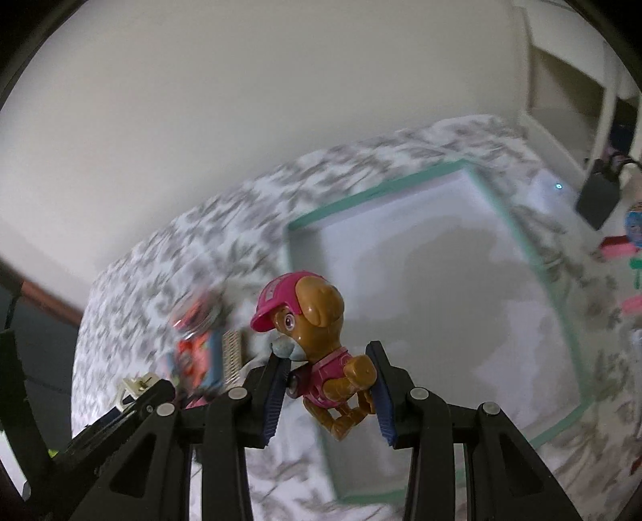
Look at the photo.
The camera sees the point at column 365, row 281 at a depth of 24.3 cm.
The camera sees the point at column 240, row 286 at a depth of 30.1 cm.
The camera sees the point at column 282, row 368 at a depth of 9.4 cm.
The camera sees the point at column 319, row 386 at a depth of 9.1 cm.
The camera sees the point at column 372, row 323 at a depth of 22.3 cm.
